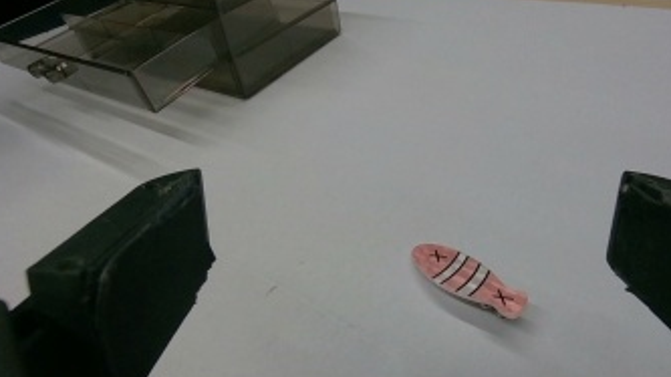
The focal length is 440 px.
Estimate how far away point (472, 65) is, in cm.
33.7
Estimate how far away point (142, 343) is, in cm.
6.5
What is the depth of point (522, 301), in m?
0.166
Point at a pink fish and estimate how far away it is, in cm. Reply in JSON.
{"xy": [458, 275], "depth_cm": 18.4}
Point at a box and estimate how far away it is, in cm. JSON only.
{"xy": [194, 5], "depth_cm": 30.5}
